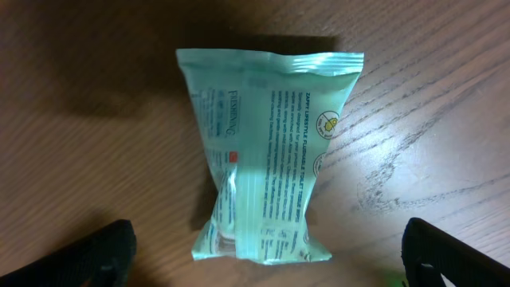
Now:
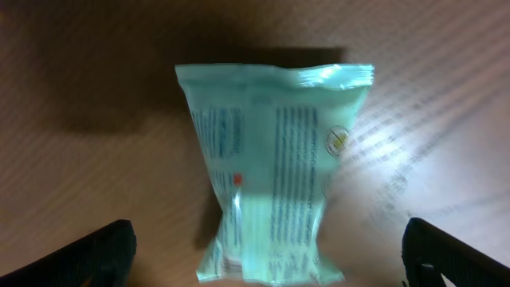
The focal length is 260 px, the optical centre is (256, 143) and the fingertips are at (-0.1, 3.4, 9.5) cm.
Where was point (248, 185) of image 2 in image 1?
[243, 163]
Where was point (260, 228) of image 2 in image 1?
[254, 205]
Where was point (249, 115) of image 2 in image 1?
[246, 97]
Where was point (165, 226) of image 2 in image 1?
[162, 206]
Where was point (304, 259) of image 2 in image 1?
[295, 238]
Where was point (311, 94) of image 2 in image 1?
[305, 79]
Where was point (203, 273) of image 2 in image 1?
[198, 253]
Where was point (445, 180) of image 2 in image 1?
[433, 167]
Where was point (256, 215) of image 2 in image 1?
[250, 192]
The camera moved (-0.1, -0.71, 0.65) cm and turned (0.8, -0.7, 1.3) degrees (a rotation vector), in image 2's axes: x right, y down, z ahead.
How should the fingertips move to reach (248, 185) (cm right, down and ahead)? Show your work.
In image 1: (243, 163)
Lens distortion: small
Without the rotation = (243, 163) rotated by (-0.8, 0.7, -1.3) degrees = (247, 167)
Shift in y = 167 - 185 = -18 px
Pixels from centre = 167 - 143 = 24 px
Depth = (focal length * move down - pixels from centre * move ahead) / shift = (260 * (-0.71) - 24 * 0.65) / (-18) = (-184.6 - 15.6) / (-18) = -200.2 / (-18) = 11.1 cm
Right of the camera = (x - centre x) * depth / focal length = (248 - 256) * 11.1 / 260 = -0.3 cm
Down from the camera = (y - centre y) * depth / focal length = (185 - 143) * 11.1 / 260 = 1.8 cm
Offset = (right, down, depth) - fingertips = (-0.3, 1.8, 11.1) - (-0.1, 3.4, 9.5) = (-0.2, -1.6, 1.6) cm
Between the fingers? no
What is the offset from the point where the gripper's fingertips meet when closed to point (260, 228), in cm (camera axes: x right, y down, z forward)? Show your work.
In image 1: (254, 205)
Lens distortion: small
Without the rotation = (254, 205) rotated by (-0.8, 0.7, -1.3) degrees = (259, 209)
Shift in y = 209 - 228 = -19 px
Pixels from centre = 209 - 143 = 66 px
Depth = (focal length * move down - pixels from centre * move ahead) / shift = (260 * (-0.71) - 66 * 0.65) / (-19) = (-184.6 - 42.9) / (-19) = -227.5 / (-19) = 12.0 cm
Right of the camera = (x - centre x) * depth / focal length = (260 - 256) * 12.0 / 260 = 0.2 cm
Down from the camera = (y - centre y) * depth / focal length = (228 - 143) * 12.0 / 260 = 3.9 cm
Offset = (right, down, depth) - fingertips = (0.2, 3.9, 12.0) - (-0.1, 3.4, 9.5) = (0.3, 0.5, 2.5) cm
Between the fingers? no
